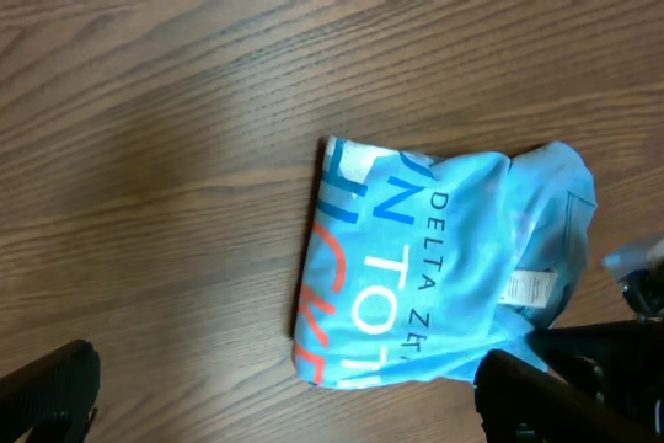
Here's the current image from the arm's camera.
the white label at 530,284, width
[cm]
2.8 cm
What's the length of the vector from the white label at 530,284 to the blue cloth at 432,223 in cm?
10.1 cm
